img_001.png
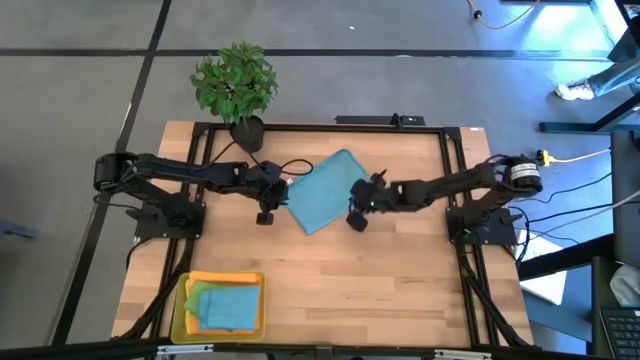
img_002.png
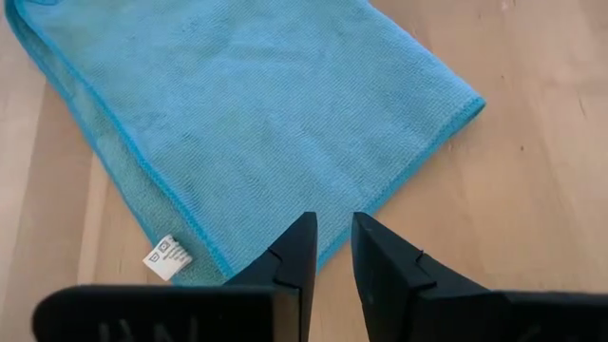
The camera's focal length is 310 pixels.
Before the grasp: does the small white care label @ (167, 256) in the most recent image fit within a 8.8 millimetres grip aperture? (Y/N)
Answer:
N.
